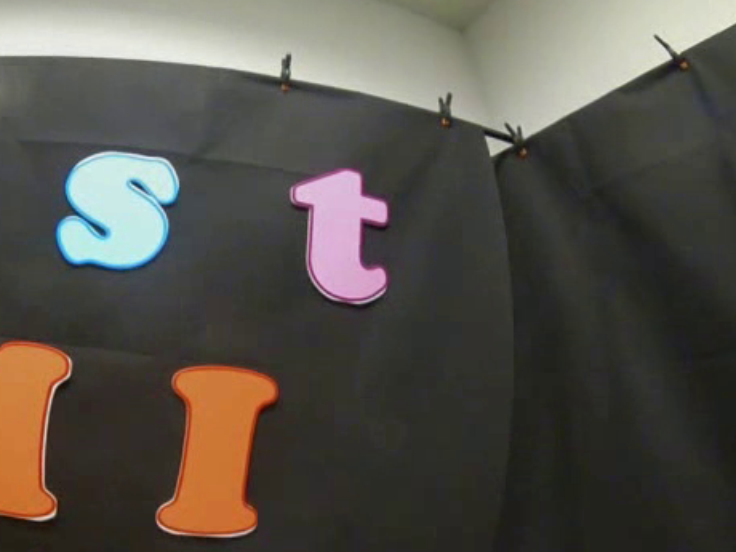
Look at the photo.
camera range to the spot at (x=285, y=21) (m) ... 1.792
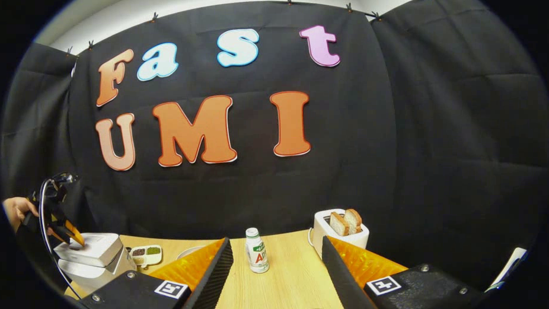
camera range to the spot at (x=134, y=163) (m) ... 0.705
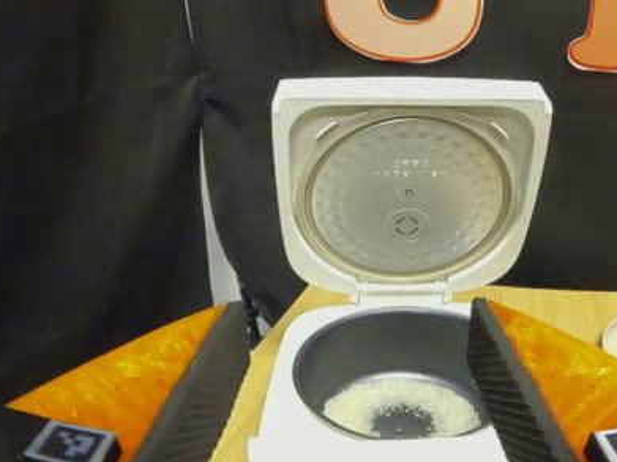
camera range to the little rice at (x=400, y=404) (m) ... 0.516
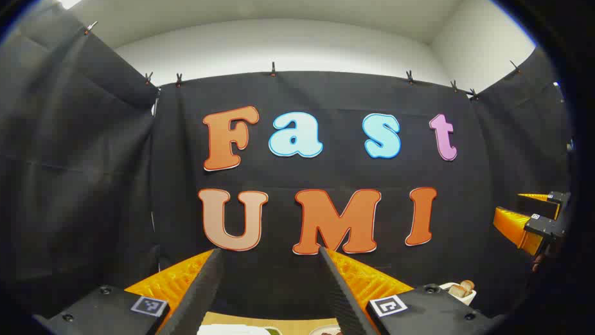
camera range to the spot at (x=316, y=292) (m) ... 0.723
